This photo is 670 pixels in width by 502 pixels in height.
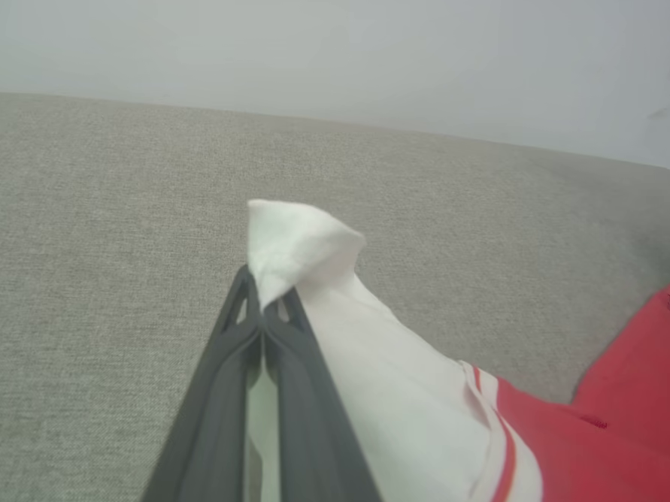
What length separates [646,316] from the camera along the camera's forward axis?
26.5 centimetres

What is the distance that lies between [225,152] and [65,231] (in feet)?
0.457

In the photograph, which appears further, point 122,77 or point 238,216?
point 122,77

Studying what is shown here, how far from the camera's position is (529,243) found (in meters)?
0.292

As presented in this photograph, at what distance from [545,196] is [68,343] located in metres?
0.384

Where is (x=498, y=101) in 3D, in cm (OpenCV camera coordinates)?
(26.1, -24.2, 62.8)

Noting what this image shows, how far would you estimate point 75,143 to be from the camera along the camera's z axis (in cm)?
26.0

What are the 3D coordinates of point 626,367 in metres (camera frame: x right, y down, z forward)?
(0.167, 0.068, 0.232)

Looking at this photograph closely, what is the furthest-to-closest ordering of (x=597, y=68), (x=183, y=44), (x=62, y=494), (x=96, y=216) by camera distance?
(x=597, y=68) → (x=183, y=44) → (x=96, y=216) → (x=62, y=494)

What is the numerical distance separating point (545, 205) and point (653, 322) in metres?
0.122

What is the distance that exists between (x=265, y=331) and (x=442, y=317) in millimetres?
162

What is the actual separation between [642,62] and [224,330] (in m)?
0.817

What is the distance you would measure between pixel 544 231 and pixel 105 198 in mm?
325

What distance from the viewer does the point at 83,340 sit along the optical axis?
15.4cm

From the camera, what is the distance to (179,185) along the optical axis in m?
0.247

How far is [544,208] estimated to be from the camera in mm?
340

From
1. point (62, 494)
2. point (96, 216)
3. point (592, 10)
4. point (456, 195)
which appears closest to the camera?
point (62, 494)

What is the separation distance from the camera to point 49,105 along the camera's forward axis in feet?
0.990

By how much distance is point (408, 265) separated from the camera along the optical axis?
0.242 m

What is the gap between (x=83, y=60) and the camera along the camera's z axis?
450 millimetres

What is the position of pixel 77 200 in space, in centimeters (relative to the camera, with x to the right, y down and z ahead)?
(-16.5, -3.3, 21.4)

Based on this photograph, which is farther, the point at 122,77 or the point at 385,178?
the point at 122,77

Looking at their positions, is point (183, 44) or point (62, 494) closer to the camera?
point (62, 494)
